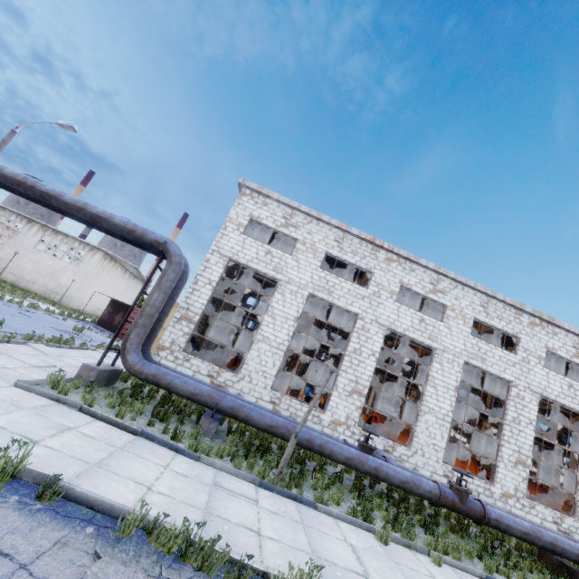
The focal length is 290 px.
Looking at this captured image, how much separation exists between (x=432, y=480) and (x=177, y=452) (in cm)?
853

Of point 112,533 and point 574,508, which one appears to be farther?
point 574,508

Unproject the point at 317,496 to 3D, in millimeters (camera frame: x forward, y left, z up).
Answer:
(7316, -697, -5224)

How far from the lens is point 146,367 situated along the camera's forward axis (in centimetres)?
909

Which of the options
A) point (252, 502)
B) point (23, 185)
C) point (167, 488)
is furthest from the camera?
point (23, 185)

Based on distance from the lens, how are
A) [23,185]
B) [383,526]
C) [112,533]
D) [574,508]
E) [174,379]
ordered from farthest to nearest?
[574,508] → [23,185] → [174,379] → [383,526] → [112,533]

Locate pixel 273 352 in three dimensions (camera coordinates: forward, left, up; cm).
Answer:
(1409, 77, -306)

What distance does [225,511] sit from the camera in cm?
513

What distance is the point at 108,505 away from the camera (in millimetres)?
3822

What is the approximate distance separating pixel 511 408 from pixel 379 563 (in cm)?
1367

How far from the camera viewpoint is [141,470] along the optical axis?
5285 mm

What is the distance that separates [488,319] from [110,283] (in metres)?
42.6

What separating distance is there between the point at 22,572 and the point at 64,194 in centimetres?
1089

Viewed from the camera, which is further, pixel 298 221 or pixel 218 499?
pixel 298 221

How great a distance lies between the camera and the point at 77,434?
5.61m

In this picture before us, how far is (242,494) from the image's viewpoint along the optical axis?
5.91 m

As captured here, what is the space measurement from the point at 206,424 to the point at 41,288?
117 ft

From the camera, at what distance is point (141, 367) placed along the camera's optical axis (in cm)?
905

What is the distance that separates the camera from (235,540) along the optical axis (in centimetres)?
443

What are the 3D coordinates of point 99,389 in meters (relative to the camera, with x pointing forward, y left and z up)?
(9.05, 5.93, -3.13)

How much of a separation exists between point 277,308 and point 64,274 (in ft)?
105

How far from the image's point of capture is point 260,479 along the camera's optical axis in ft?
22.3

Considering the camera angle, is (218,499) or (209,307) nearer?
(218,499)
